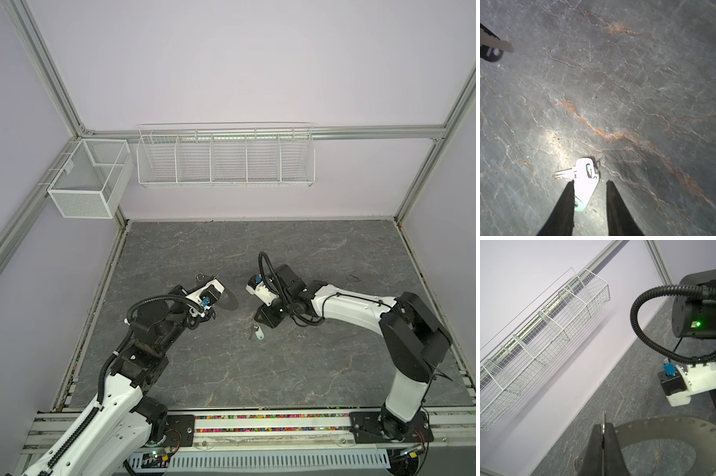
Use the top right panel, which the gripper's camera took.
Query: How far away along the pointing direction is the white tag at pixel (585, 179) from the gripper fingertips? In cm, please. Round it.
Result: 4 cm
